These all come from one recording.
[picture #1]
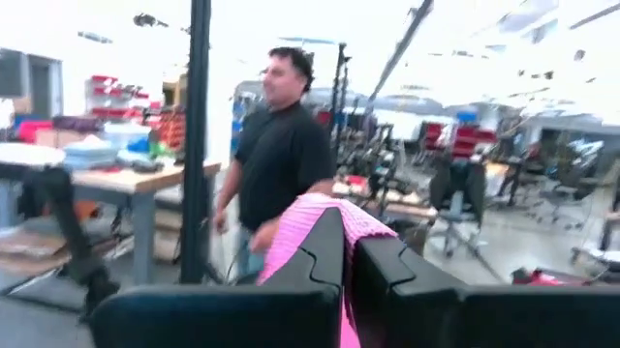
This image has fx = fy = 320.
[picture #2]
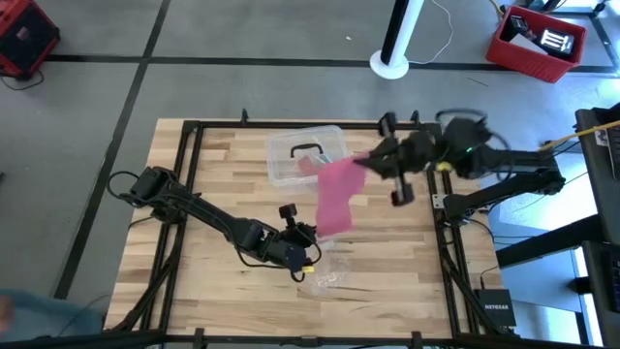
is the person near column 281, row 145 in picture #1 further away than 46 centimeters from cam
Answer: yes
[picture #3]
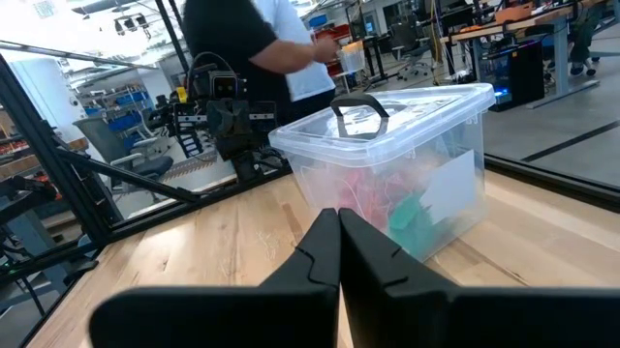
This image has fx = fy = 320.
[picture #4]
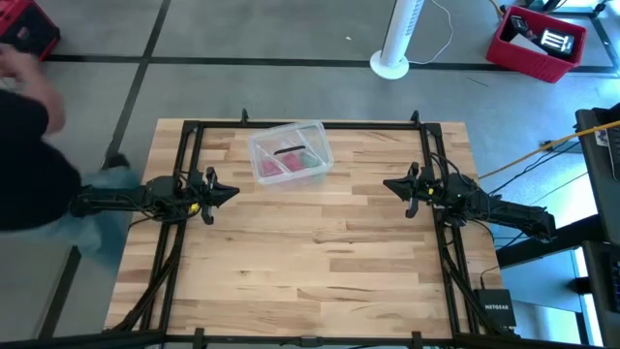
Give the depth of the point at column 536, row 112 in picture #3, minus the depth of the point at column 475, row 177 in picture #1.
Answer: -87 centimeters
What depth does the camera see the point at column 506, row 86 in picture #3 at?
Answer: 279 centimeters
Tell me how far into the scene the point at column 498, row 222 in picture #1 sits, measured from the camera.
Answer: 454 centimeters
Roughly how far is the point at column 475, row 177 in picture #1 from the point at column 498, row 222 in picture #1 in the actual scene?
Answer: 175 centimeters
